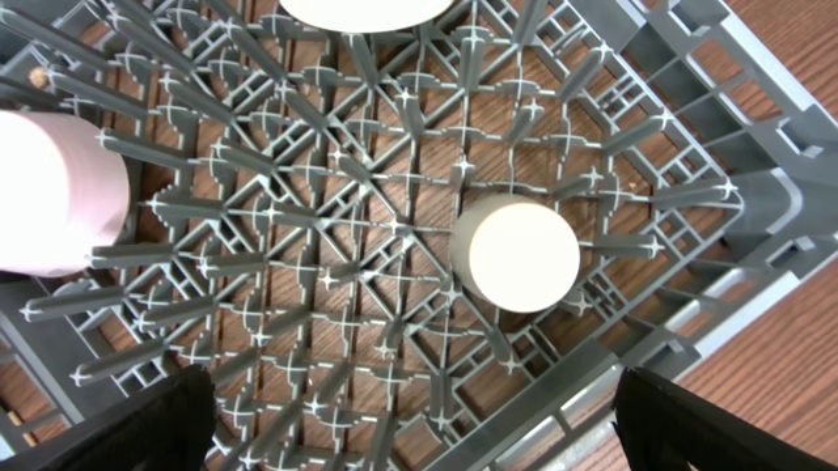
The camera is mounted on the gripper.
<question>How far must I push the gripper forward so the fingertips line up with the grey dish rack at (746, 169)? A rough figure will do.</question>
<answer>Roughly 22 cm.</answer>
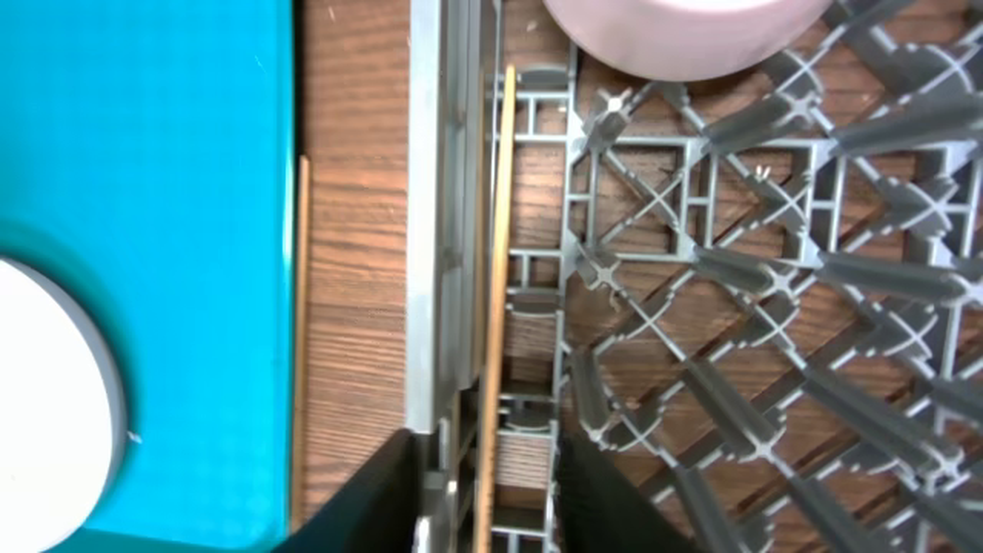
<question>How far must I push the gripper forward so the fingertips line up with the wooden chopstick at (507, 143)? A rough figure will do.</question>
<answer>Roughly 15 cm.</answer>
